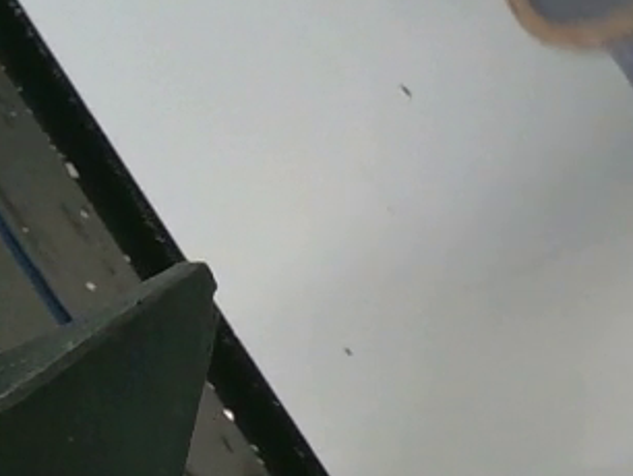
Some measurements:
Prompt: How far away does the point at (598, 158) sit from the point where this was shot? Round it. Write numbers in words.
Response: twenty-seven centimetres

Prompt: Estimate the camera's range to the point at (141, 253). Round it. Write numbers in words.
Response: thirty-nine centimetres

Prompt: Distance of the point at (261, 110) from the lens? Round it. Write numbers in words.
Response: thirty-three centimetres

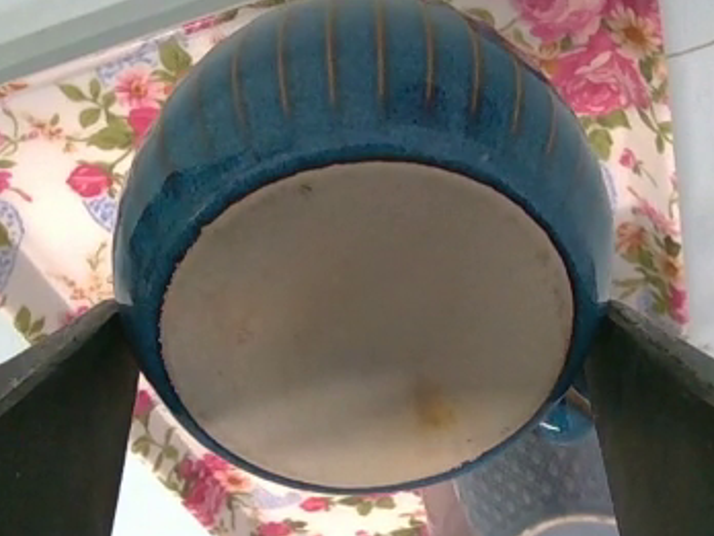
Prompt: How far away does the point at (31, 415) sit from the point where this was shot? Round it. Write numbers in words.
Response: ten centimetres

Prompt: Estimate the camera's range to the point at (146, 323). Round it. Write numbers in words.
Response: twelve centimetres

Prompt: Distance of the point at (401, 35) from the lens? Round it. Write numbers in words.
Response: eleven centimetres

